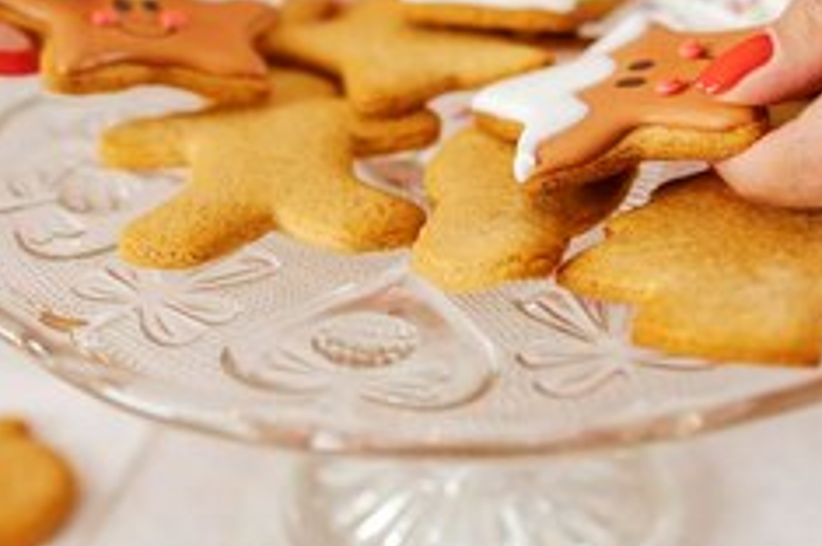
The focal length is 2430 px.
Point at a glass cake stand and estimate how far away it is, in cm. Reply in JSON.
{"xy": [376, 369], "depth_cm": 58.0}
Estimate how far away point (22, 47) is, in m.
0.681
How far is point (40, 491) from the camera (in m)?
0.685
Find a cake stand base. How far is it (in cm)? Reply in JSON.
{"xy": [484, 537], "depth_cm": 66.6}
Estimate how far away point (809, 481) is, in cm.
70.2
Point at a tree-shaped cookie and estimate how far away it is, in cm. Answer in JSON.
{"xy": [746, 278], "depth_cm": 57.7}
